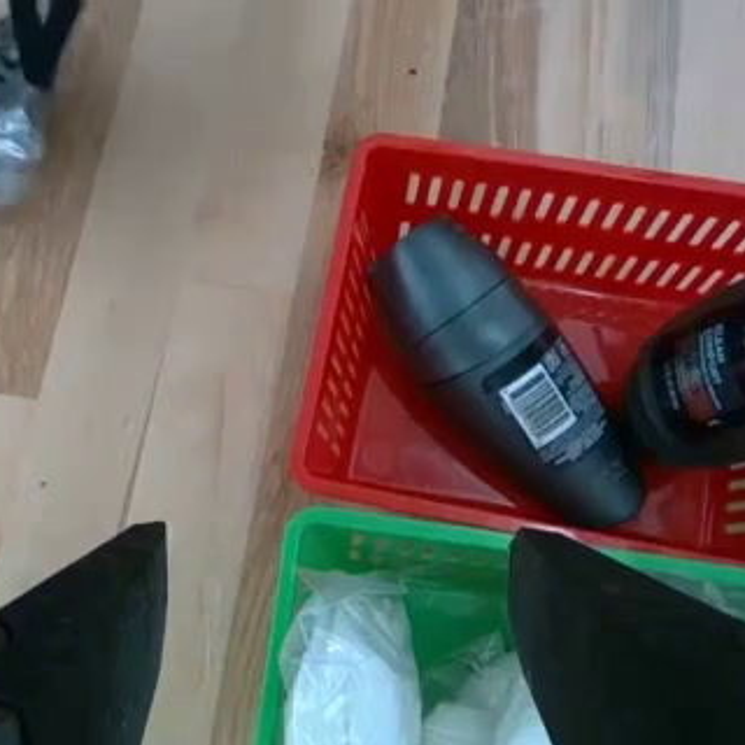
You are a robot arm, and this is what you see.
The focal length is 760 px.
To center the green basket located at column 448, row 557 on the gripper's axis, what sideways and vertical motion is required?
Right 2 inches, then down 2 inches.

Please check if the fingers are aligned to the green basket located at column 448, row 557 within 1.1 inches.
No.

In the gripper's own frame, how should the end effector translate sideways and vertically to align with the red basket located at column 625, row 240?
Right 4 inches, then up 1 inch.

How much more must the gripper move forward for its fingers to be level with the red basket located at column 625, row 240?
Approximately 6 inches.

